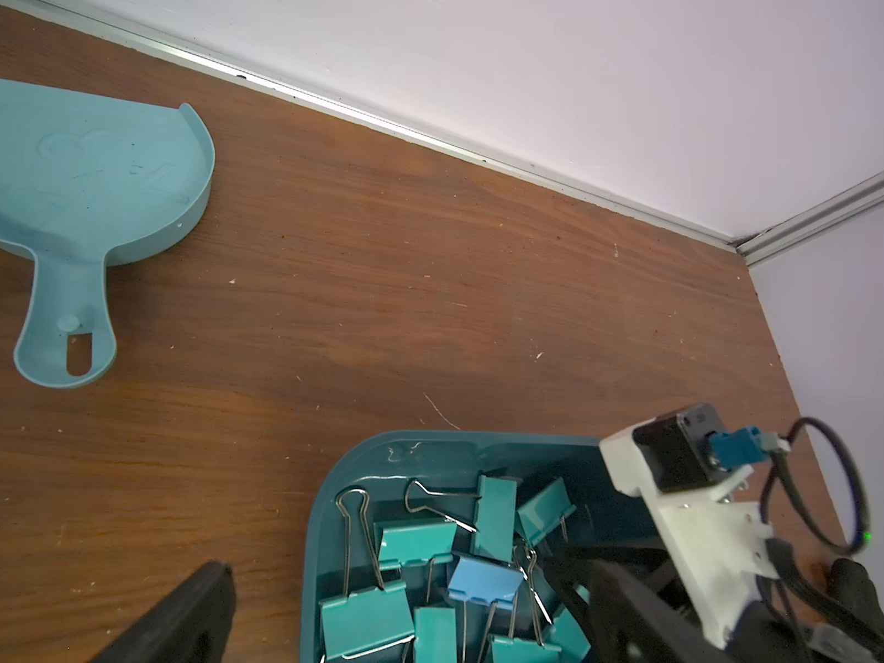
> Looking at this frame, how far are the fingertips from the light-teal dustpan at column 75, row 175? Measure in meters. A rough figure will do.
Roughly 0.29 m.
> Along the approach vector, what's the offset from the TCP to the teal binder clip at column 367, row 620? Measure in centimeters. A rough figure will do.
Roughly 6 cm.
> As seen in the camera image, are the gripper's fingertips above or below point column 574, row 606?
Above.
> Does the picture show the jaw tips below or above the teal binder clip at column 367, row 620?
Above.
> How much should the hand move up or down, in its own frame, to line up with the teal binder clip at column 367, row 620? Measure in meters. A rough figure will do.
Down 0.13 m.
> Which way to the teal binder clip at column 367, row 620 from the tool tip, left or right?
Left.
